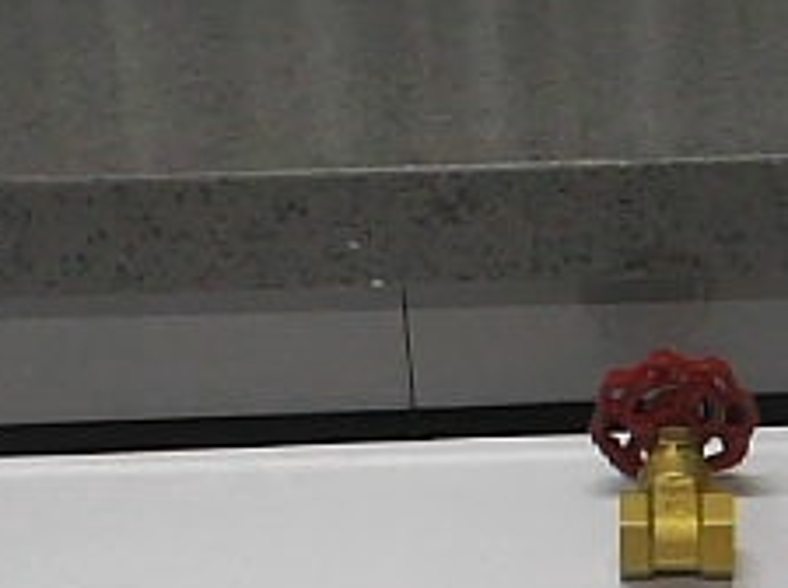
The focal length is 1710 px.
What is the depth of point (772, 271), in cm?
55.6
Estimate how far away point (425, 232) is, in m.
0.546
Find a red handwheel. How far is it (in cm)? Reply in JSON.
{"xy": [674, 390], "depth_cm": 52.0}
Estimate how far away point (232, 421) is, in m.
0.585
